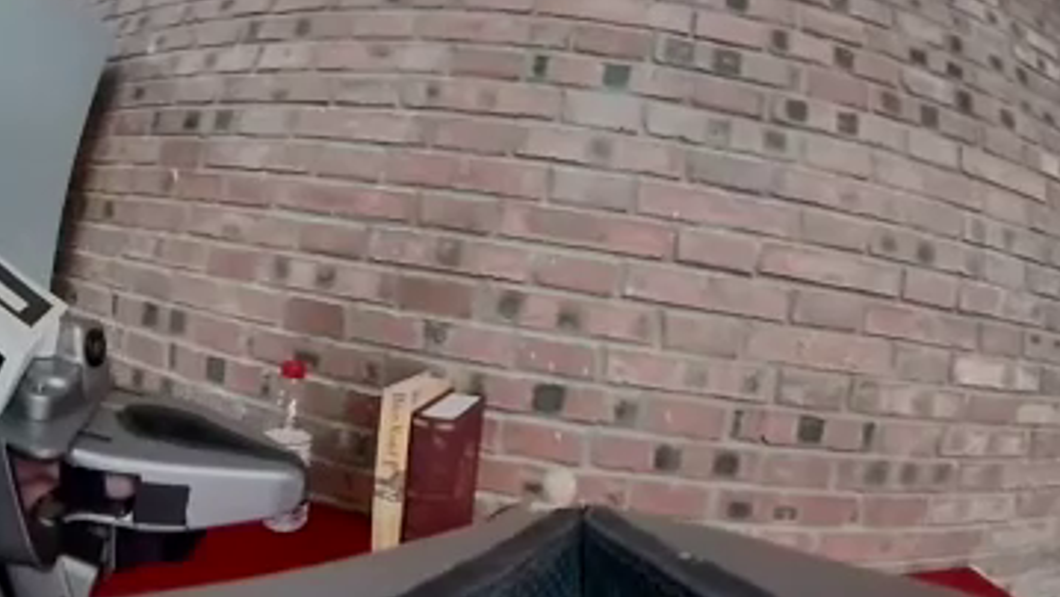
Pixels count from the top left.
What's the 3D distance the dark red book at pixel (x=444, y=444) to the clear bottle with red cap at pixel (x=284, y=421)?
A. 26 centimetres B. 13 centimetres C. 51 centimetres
A
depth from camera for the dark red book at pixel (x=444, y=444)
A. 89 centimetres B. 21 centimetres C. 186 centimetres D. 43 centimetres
D
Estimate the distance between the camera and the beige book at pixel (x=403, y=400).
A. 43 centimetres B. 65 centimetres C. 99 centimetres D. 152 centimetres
A
